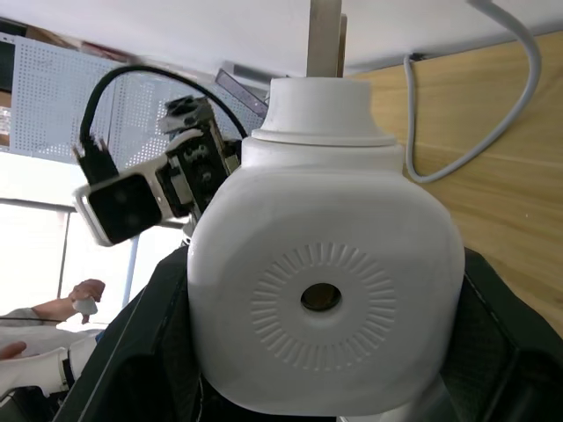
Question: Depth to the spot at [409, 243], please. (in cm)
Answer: Approximately 7 centimetres.

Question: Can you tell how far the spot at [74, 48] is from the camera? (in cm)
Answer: Its depth is about 114 centimetres.

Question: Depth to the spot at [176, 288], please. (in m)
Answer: I'd estimate 0.07 metres.

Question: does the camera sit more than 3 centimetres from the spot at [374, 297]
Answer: yes

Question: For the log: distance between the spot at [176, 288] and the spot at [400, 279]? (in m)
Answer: Straight line: 0.05 metres.

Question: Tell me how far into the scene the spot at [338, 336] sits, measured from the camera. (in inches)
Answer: Roughly 3 inches.

